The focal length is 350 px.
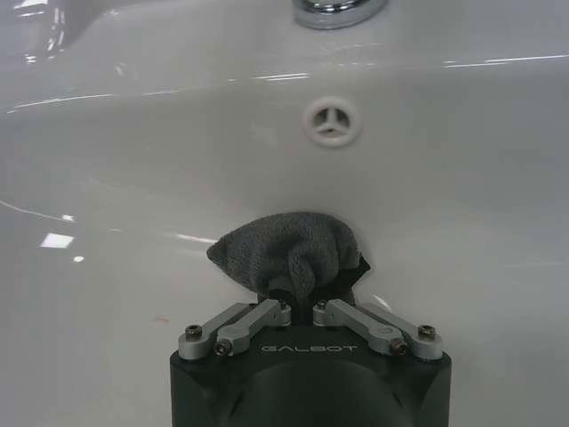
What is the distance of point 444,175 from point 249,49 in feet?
0.371

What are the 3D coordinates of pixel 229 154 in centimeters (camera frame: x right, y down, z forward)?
(-2.6, -3.4, 18.8)

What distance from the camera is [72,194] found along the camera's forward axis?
0.724 feet

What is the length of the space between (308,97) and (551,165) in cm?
10.8

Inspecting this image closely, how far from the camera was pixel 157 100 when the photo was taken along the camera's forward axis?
0.579 ft

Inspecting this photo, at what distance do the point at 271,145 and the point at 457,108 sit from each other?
87 mm

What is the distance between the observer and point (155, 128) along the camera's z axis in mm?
188

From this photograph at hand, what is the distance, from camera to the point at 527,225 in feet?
0.503

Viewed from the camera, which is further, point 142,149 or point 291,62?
point 142,149

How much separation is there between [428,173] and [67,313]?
25.8 cm

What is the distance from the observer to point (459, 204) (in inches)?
6.34

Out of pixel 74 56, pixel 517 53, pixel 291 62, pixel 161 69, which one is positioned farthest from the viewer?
pixel 74 56

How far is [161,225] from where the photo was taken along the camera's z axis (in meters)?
0.224

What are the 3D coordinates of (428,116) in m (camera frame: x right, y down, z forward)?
(0.066, -0.044, 0.150)

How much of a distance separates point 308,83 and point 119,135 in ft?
0.369

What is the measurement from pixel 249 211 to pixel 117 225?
0.090 metres

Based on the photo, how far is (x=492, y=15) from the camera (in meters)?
0.146

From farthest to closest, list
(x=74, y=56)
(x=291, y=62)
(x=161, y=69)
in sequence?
(x=74, y=56)
(x=161, y=69)
(x=291, y=62)

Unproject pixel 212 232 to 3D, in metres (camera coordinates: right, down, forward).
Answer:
(-0.041, 0.010, 0.220)

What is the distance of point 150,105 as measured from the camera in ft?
0.588

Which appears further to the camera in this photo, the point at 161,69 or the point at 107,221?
the point at 107,221

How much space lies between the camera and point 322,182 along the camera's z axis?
181mm

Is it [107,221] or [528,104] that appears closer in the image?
[528,104]
